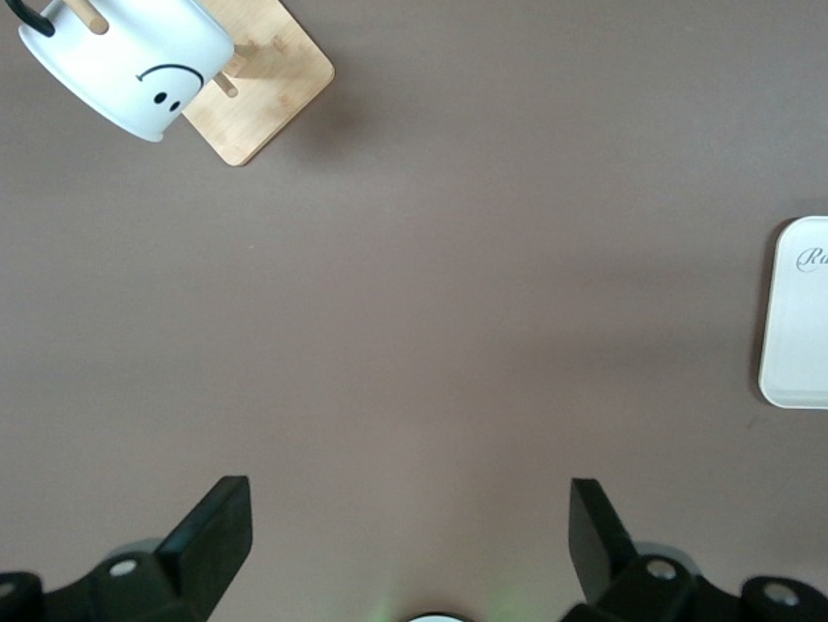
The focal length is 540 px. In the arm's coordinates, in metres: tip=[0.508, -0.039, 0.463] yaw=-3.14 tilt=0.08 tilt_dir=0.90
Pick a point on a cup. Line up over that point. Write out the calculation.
Cup: pixel (138, 73)
Going straight down, the gripper lands at: (455, 297)
Offset right in the picture ≈ -0.171 m
Offset up in the picture ≈ 0.173 m
Picture right, in the arm's axes = (cos(yaw), sin(yaw)) = (cos(-3.14), sin(-3.14)) = (-1.000, -0.002)
Picture up, in the arm's axes = (-sin(yaw), cos(yaw)) = (0.002, -1.000)
Move = offset right * picture right + offset up * picture up = -0.171 * (-1.000, -0.002) + 0.173 * (0.002, -1.000) = (0.171, -0.173) m
New position = tip + move = (0.508, -0.039) + (0.171, -0.173) = (0.679, -0.212) m
Length of the move = sqrt(0.171^2 + (-0.173)^2) = 0.243 m
Lined up before the move (within 0.02 m)? 0.243 >= 0.02, so no
